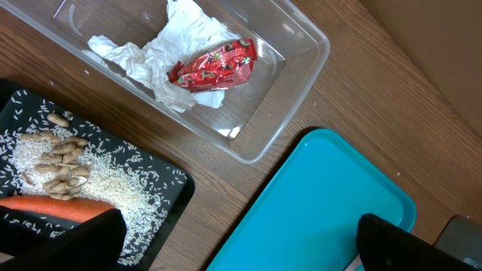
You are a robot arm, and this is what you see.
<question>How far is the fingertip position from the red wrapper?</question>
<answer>~24.3 centimeters</answer>
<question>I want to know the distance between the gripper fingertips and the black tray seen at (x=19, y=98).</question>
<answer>~35.8 centimeters</answer>
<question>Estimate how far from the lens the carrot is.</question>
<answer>~32.0 centimeters</answer>
